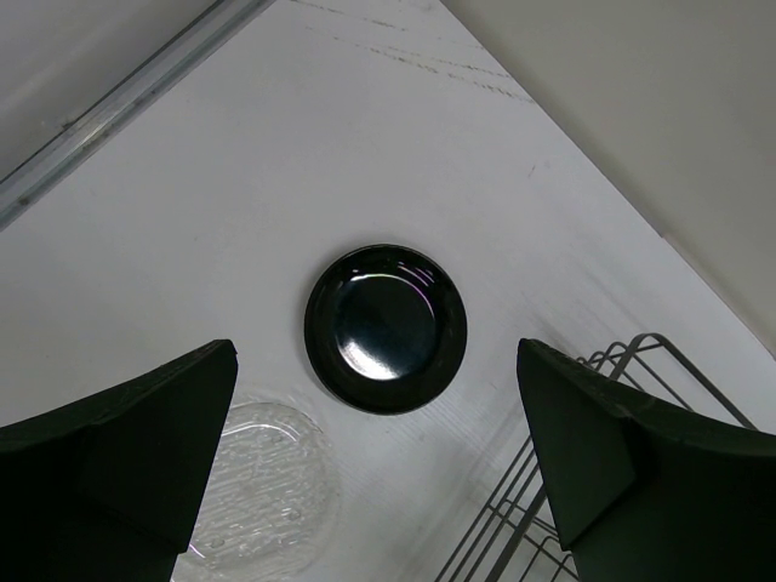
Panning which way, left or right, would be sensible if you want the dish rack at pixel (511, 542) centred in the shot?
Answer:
right
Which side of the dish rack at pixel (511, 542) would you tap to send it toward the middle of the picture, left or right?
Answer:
right
